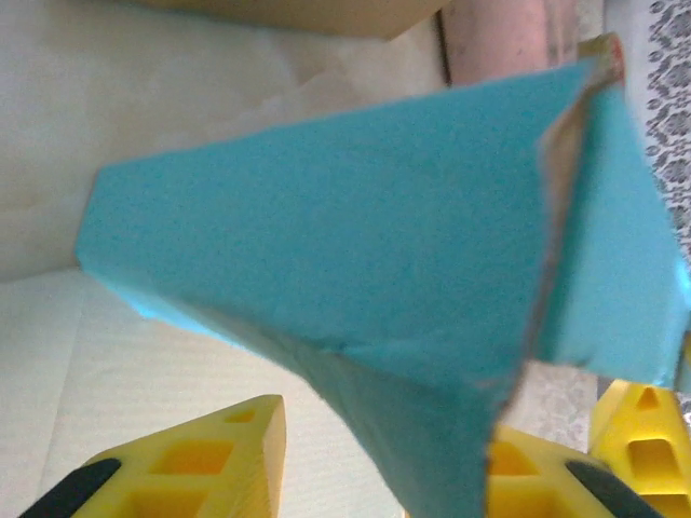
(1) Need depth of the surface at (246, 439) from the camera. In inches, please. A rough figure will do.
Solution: roughly 3 in
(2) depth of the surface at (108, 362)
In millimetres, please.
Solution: roughly 129 mm
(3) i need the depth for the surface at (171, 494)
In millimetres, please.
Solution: roughly 59 mm
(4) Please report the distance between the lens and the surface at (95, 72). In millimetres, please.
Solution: roughly 123 mm
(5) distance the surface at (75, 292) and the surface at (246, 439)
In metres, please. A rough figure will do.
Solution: roughly 0.08 m
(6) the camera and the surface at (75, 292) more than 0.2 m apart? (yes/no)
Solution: no
